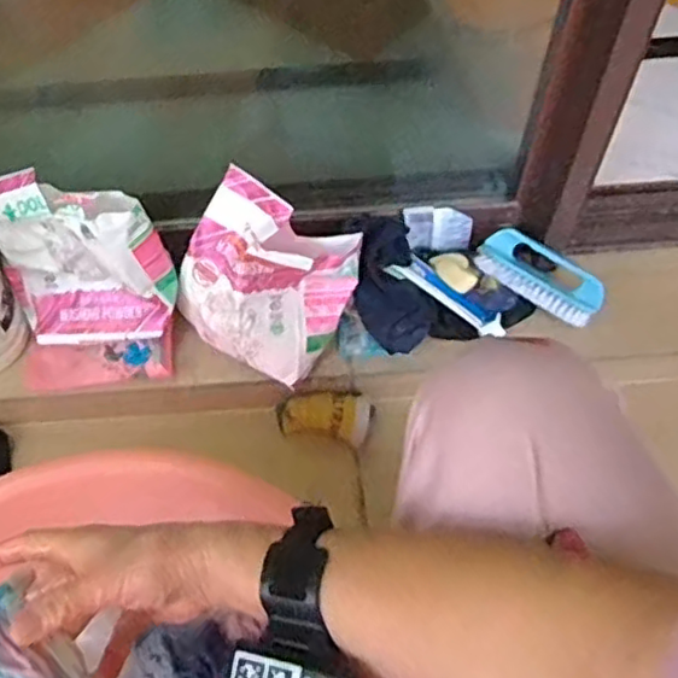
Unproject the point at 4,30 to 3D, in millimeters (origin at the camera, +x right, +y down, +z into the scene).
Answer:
(-543, -501, 1149)

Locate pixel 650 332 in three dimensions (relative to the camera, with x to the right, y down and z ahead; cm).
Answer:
(35.3, -1.1, 90.3)

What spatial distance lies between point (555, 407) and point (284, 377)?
405mm

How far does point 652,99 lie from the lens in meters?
1.009

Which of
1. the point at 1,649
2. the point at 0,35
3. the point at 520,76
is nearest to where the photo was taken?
the point at 1,649

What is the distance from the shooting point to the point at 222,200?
75.9 cm

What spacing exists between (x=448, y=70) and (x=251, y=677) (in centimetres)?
77.9

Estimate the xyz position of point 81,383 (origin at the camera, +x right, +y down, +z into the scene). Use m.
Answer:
(-0.287, 0.048, 0.827)

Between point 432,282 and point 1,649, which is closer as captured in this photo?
point 1,649

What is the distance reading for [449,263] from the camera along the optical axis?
855 millimetres

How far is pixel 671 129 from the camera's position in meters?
1.005

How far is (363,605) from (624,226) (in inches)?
27.37

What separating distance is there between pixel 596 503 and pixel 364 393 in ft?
1.512

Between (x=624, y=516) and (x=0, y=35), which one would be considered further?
(x=0, y=35)

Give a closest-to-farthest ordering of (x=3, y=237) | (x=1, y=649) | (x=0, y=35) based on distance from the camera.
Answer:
1. (x=1, y=649)
2. (x=3, y=237)
3. (x=0, y=35)

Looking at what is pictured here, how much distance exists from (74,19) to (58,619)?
3.477ft

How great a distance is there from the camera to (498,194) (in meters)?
0.851

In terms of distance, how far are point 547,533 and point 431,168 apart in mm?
601

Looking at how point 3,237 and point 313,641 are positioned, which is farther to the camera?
point 3,237

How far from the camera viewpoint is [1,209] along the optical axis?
744mm

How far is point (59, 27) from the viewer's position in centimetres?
117.5

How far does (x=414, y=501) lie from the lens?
462mm

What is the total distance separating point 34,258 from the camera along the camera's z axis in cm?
79.0
